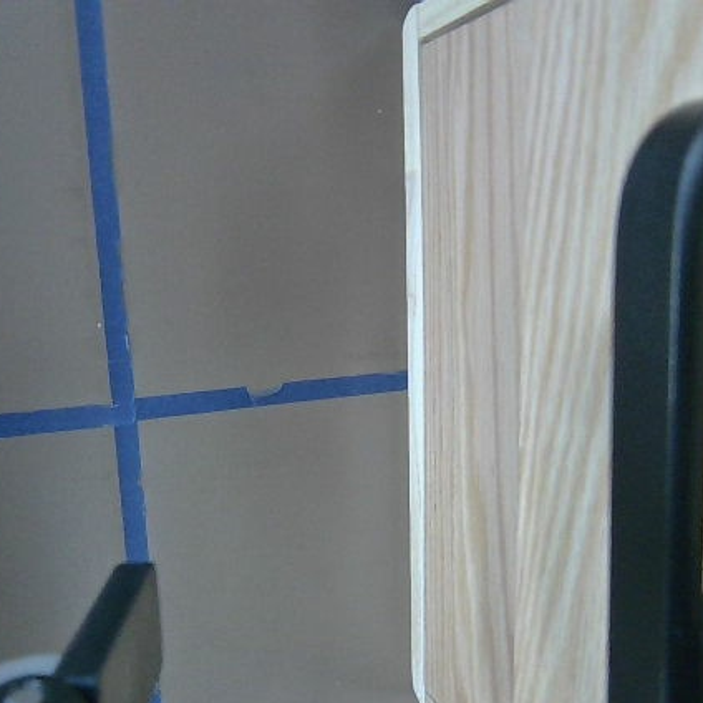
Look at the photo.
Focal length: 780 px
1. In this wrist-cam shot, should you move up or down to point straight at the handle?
up
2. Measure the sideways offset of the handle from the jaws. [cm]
right 4.1
